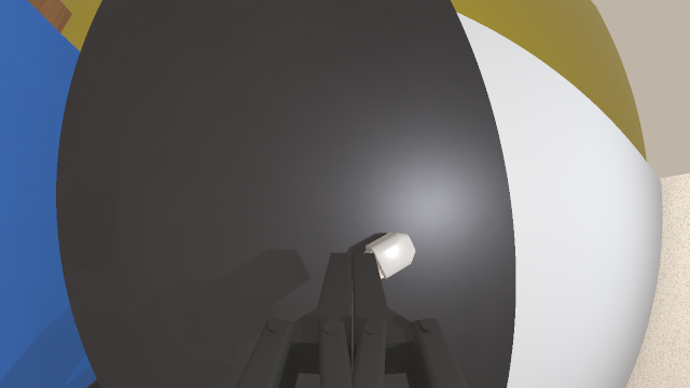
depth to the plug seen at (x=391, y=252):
5.0 inches
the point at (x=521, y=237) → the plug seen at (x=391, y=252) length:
4.8 inches
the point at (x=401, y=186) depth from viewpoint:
5.9 inches
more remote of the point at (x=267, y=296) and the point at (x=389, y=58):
the point at (x=389, y=58)
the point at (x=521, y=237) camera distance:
6.6 inches
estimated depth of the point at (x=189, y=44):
5.2 inches
